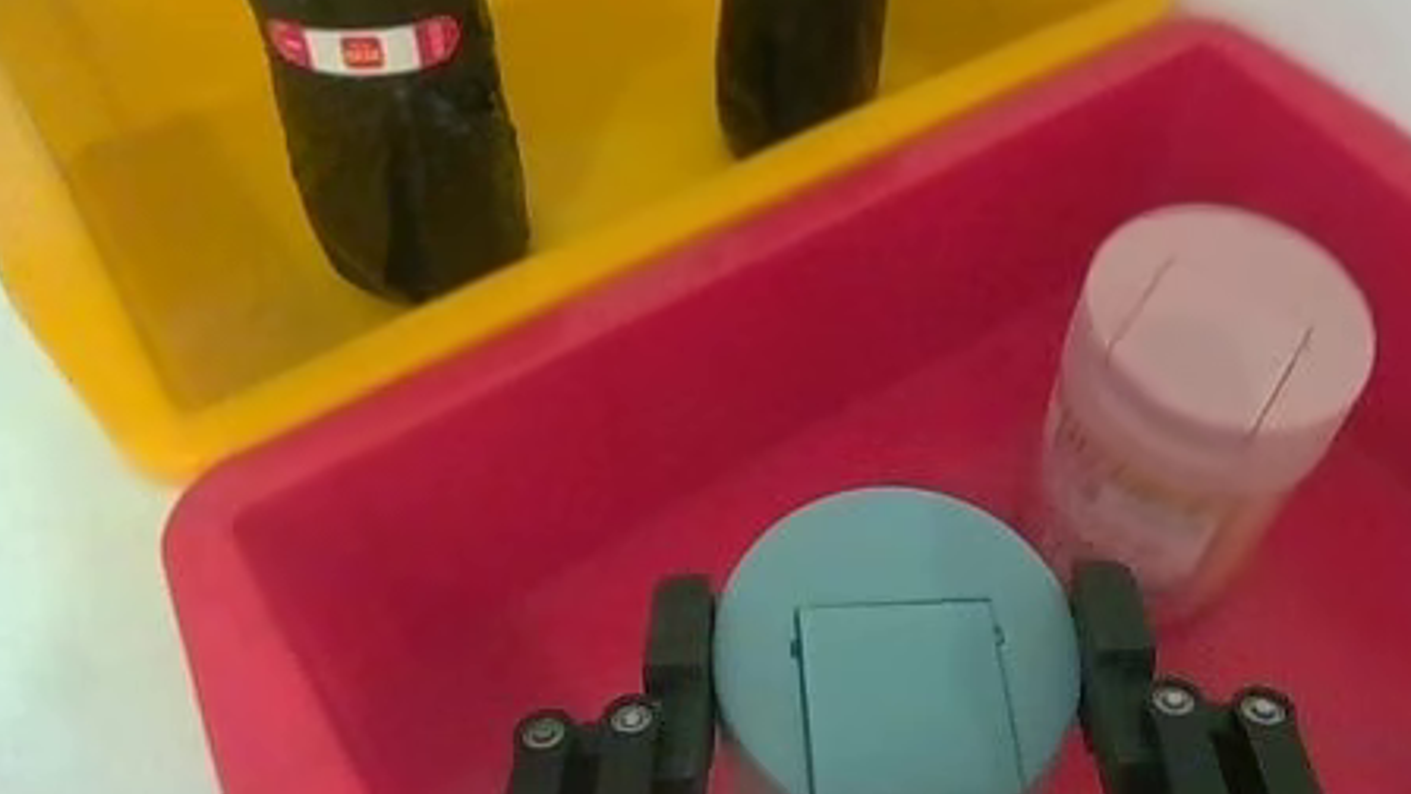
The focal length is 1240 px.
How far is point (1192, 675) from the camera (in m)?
0.25
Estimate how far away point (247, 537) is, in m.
0.19
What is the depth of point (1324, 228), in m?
0.27
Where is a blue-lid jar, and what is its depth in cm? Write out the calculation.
Position in the image: (889, 641)
Opposite edges: (713, 661), (1078, 661)
Apparent span = 1078 - 713 = 365 px
Actual span ≈ 4.6 cm
Depth = focal length × actual span / apparent span = 1240 × 4.6 / 365 = 15.6 cm
